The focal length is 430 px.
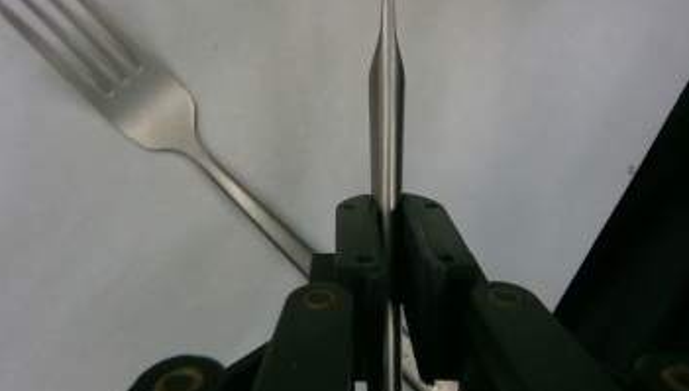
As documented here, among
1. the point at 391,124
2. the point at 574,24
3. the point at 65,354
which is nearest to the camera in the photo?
the point at 391,124

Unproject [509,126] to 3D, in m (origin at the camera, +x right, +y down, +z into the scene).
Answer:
(0.058, -0.024, 0.148)

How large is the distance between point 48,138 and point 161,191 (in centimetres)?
3.8

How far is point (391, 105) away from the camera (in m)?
0.09

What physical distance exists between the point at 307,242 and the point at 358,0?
0.273 feet

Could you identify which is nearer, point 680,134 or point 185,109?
point 185,109

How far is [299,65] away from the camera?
14.1cm

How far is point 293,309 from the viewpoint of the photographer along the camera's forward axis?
0.210 ft

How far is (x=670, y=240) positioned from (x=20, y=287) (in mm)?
223

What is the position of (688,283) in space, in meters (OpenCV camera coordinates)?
(0.131, 0.034, 0.158)

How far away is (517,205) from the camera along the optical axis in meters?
0.15

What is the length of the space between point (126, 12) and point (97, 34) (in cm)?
1.1

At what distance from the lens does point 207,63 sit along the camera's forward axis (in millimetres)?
138

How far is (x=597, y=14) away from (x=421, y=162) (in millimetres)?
87

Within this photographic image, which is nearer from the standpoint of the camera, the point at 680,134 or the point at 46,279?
the point at 46,279

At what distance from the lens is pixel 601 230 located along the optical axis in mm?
149

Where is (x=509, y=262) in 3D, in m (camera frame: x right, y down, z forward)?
(0.057, 0.023, 0.145)

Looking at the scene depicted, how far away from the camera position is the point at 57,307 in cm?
12.9

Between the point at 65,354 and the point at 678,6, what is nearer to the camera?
the point at 65,354

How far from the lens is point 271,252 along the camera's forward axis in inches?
5.37

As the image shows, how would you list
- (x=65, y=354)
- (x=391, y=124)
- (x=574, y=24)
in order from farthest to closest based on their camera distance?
(x=574, y=24), (x=65, y=354), (x=391, y=124)

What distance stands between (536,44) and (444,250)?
4.41 inches

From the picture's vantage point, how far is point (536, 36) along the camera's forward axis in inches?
5.95
